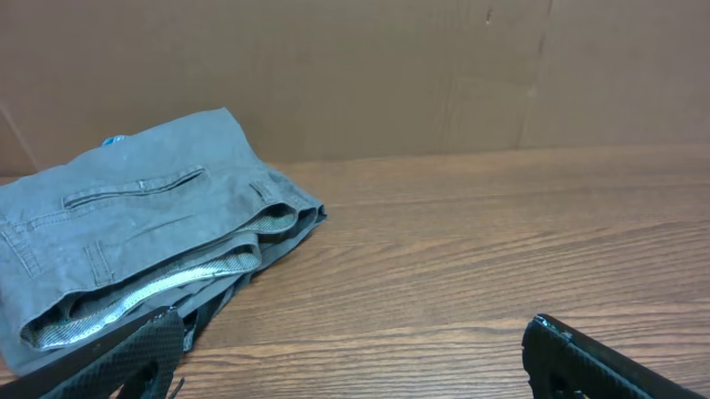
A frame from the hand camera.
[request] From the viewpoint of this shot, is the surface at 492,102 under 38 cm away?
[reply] No.
